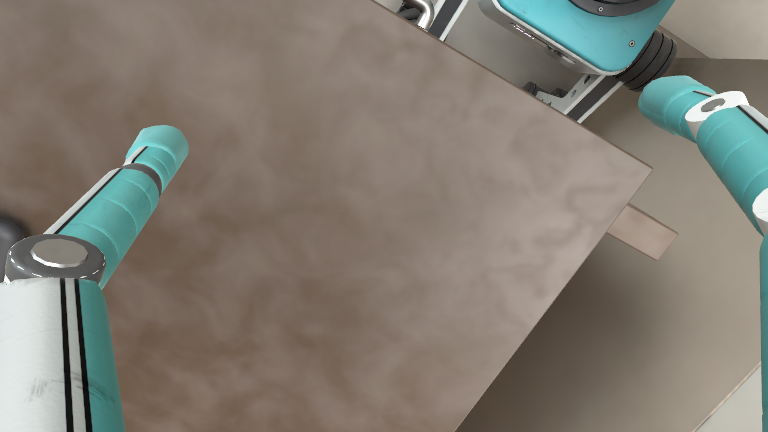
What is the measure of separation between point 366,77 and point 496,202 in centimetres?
12.0

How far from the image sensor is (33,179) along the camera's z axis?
31.5 centimetres

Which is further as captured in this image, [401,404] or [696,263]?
[696,263]

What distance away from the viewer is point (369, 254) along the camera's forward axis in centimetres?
33.2

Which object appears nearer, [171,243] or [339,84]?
[339,84]

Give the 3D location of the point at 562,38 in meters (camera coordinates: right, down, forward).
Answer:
(0.240, -0.239, 0.630)

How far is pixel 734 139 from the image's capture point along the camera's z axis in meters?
0.10

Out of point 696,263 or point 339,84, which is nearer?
point 339,84

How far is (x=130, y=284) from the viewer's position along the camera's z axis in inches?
13.43

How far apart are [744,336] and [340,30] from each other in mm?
463

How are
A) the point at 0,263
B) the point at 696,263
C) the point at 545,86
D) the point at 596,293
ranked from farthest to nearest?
the point at 545,86, the point at 596,293, the point at 696,263, the point at 0,263

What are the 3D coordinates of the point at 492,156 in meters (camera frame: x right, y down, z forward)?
(0.072, -0.039, 0.308)

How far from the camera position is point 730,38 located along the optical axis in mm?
1001

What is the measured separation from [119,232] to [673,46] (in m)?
0.81

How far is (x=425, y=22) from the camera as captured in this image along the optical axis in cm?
52.4

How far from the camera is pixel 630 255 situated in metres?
0.64

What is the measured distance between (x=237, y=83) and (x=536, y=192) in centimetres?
20.8

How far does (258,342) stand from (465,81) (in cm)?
24.1

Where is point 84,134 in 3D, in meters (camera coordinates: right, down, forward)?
(-0.195, -0.053, 0.305)

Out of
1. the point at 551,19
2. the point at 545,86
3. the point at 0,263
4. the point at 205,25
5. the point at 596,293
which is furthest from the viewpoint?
the point at 545,86

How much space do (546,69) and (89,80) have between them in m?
0.94

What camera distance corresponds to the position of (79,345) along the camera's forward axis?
0.07m

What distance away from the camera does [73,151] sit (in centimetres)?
30.9
